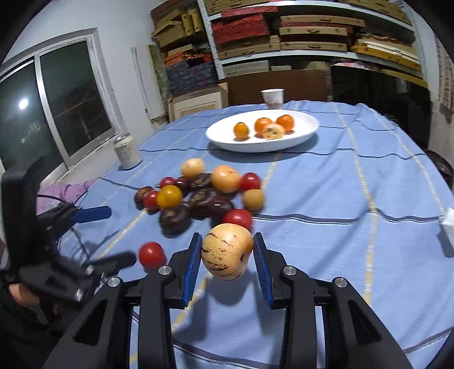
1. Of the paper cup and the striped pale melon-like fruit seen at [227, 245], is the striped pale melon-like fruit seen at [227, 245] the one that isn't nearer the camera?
no
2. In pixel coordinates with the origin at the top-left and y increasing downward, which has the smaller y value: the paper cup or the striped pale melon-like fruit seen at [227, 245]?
the paper cup
